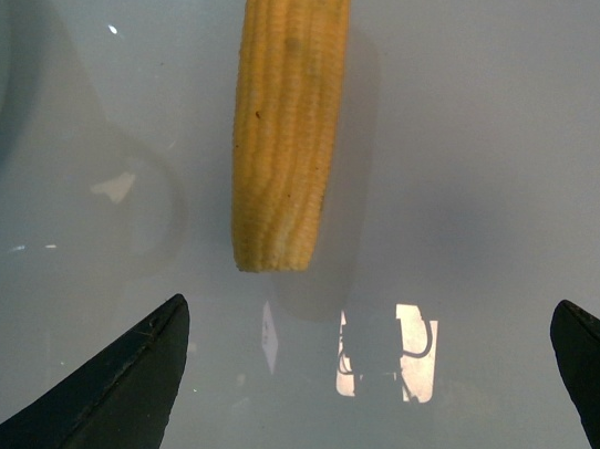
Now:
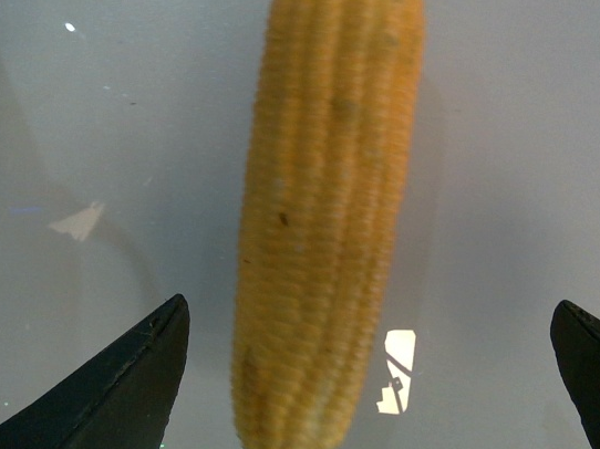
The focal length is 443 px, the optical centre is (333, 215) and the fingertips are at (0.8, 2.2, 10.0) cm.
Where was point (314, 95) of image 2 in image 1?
[273, 37]
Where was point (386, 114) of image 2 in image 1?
[321, 47]
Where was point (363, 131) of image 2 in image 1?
[305, 58]
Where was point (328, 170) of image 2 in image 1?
[283, 82]
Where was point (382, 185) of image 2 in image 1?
[320, 93]
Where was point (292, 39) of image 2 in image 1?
[259, 4]
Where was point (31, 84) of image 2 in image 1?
[92, 60]
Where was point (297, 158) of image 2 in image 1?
[264, 76]
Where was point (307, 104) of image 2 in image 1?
[268, 43]
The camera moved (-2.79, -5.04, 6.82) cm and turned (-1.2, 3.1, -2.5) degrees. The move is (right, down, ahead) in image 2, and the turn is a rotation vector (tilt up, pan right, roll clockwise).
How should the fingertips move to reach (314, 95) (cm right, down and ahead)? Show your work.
Match in image 1: (273, 37)
Lens distortion: small
With the camera's turn undone = (273, 37) rotated by (1.2, -3.1, 2.5) degrees = (256, 22)
Disparity in y = 22 − 95 = -73 px
Pixels from centre = 22 − 215 = -193 px
Depth = (focal length × move down − pixels from centre × move ahead) / disparity = (443 × (-5.04) − (-193) × 6.82) / (-73) = (-2232.72 − (-1316.26)) / (-73) = -916.46 / (-73) = 12.6 cm
Right of the camera = (x − centre x) × depth / focal length = (314 − 333) × 12.6 / 443 = -0.5 cm
Down from the camera = (y − centre y) × depth / focal length = (95 − 215) × 12.6 / 443 = -3.4 cm
From the fingertips = (right, down, depth) − fingertips = (-0.5, -3.4, 12.6) − (0.8, 2.2, 10.0) = (-1.3, -5.6, 2.6) cm
Would the fingertips close on that exact spot? no
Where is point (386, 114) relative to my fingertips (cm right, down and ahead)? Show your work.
Match in image 1: (321, 47)
Lens distortion: small
With the camera's turn undone = (321, 47) rotated by (1.2, -3.1, 2.5) degrees = (304, 35)
Disparity in x = 304 − 386 = -82 px
Pixels from centre = 304 − 333 = -29 px
Depth = (focal length × move right − pixels from centre × move ahead) / disparity = (443 × (-2.79) − (-29) × 6.82) / (-82) = (-1235.97 − (-197.78)) / (-82) = -1038.19 / (-82) = 12.7 cm
Right of the camera = (x − centre x) × depth / focal length = (386 − 333) × 12.7 / 443 = 1.5 cm
Down from the camera = (y − centre y) × depth / focal length = (114 − 215) × 12.7 / 443 = -2.9 cm
From the fingertips = (right, down, depth) − fingertips = (1.5, -2.9, 12.7) − (0.8, 2.2, 10.0) = (0.7, -5.1, 2.7) cm
Would the fingertips close on that exact spot? no
